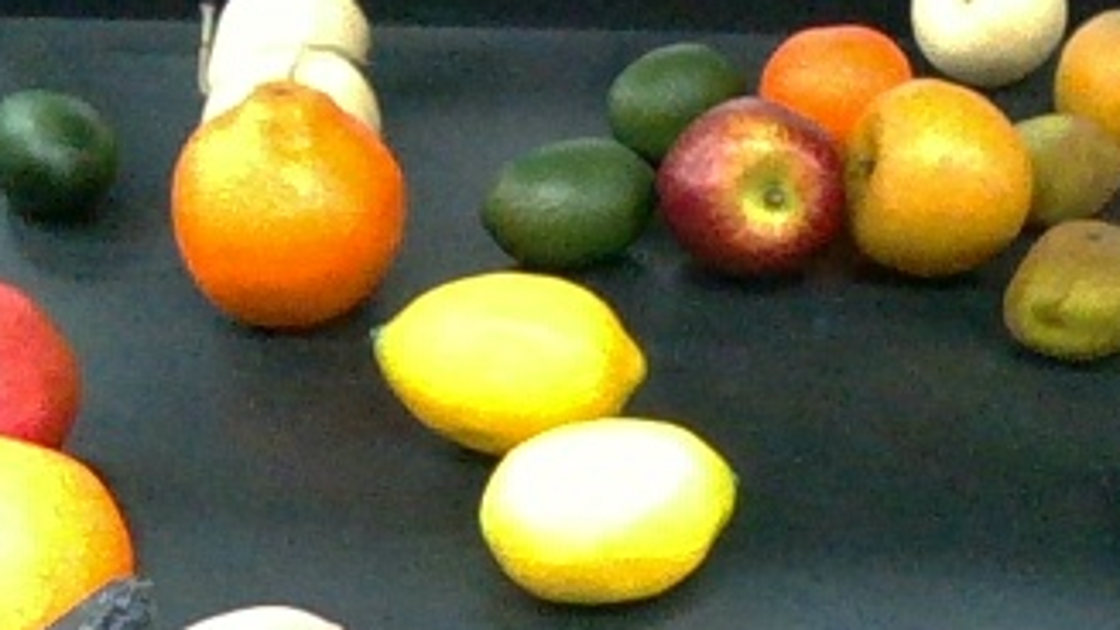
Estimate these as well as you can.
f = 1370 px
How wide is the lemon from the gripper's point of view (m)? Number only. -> 0.086
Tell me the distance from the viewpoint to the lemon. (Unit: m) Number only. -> 0.437
